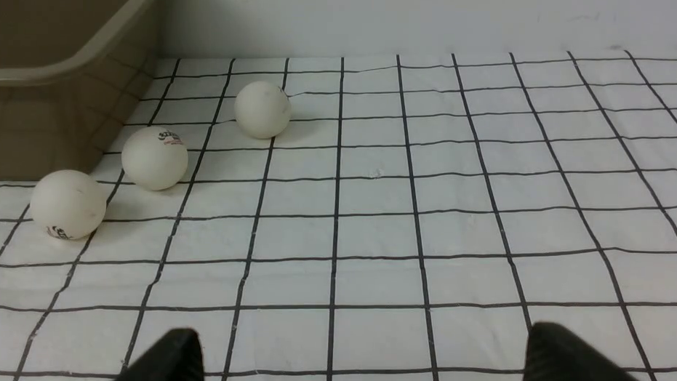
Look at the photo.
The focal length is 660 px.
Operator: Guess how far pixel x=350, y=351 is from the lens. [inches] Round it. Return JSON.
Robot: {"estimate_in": 12}
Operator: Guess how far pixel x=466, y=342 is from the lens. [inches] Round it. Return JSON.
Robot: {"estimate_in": 12}
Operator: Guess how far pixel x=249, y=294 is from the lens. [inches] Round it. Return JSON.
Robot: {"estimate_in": 13}
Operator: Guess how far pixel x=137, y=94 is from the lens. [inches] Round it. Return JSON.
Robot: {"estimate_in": 20}
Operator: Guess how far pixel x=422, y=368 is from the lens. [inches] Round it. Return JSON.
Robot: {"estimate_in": 12}
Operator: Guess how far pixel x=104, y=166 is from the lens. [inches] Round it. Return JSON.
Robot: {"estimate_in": 18}
